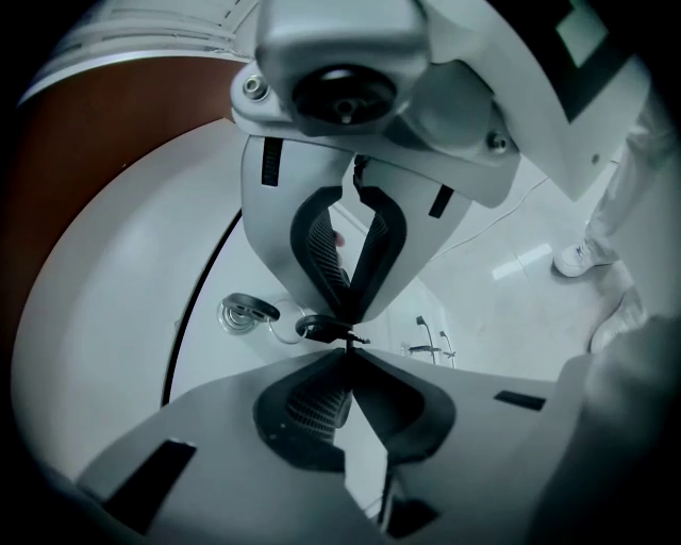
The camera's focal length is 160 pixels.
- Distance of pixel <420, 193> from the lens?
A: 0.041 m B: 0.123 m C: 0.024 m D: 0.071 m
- D
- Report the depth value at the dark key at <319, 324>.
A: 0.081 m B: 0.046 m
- A
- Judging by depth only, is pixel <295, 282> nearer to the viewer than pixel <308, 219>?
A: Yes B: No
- B
